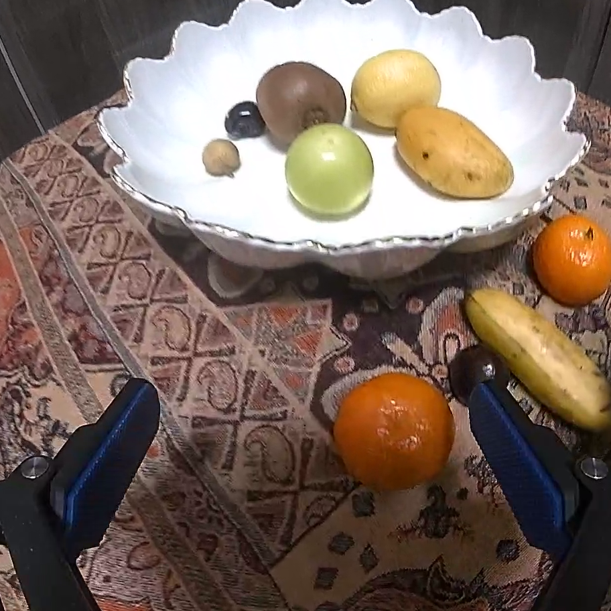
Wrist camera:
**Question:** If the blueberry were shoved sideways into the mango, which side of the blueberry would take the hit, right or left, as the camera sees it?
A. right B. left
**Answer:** A.

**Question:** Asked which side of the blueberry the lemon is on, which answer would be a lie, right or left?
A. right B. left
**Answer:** B.

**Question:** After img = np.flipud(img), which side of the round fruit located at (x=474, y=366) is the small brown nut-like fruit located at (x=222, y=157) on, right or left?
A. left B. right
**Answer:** A.

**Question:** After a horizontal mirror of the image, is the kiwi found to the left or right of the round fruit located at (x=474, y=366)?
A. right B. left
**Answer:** A.

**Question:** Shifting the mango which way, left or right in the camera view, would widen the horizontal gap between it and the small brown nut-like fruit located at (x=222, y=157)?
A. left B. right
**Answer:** B.

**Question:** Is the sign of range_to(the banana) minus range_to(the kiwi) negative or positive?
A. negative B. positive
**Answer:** A.

